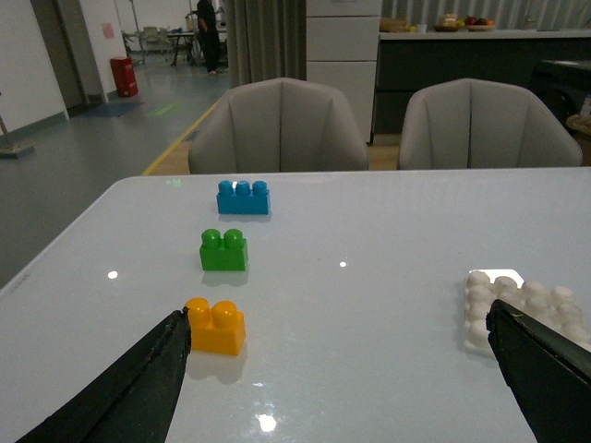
- What's the range from the camera to point (418, 157) in inches?
- Looks like 38.5 inches.
- Which is further into the scene, point (290, 124) or point (245, 411)?
- Point (290, 124) is farther.
- Estimate the camera's range to the yellow block seen at (215, 327). In inches, please.
- Looks like 15.5 inches.
- What's the range from the camera to point (550, 273) in inches?
- Maybe 20.8 inches.
- Point (202, 395) is how far from the camera in inches?
- Estimated at 14.7 inches.
